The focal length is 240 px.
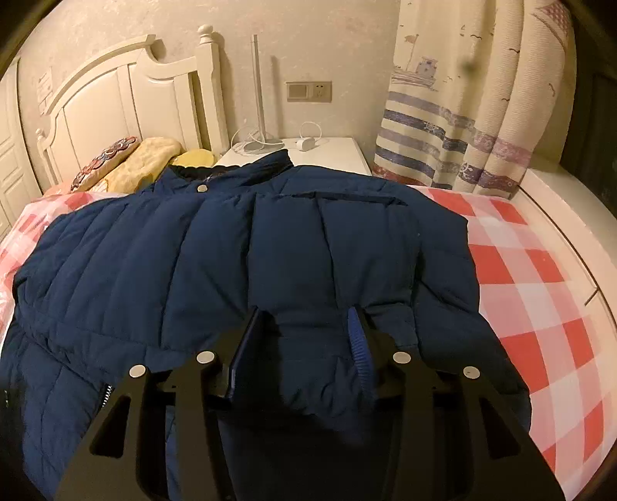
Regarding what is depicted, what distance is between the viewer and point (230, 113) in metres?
0.831

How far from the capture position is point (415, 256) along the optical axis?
143mm

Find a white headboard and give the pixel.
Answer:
(127, 96)

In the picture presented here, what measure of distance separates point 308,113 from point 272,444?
39.45 inches

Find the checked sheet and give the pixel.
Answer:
(540,278)

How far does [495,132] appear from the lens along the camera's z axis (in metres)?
0.233

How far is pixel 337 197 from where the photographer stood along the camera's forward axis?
7.17 inches

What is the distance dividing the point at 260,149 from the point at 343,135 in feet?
1.175

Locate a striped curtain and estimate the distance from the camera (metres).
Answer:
(462, 127), 0.386 metres

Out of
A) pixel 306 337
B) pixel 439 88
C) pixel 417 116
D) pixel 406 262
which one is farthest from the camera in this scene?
pixel 417 116

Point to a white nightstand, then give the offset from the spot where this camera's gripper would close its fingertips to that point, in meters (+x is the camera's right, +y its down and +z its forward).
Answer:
(339,150), offset (0.106, -0.399, 0.648)

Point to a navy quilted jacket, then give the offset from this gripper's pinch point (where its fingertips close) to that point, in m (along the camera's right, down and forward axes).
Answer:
(216,246), offset (-0.063, -0.041, 0.021)

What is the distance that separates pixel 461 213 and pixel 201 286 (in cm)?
29.4

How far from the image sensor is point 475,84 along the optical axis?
0.296 meters

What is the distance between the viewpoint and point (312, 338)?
0.119 m

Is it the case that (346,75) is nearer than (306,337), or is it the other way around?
(306,337)

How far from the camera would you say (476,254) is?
0.201 meters

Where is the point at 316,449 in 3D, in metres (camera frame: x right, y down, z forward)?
(0.003, 0.089, 0.080)

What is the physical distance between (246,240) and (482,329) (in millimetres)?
167

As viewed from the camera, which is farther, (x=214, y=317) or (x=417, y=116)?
(x=417, y=116)

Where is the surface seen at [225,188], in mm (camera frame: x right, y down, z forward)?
(-95, -74, 251)

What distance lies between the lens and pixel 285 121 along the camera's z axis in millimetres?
862
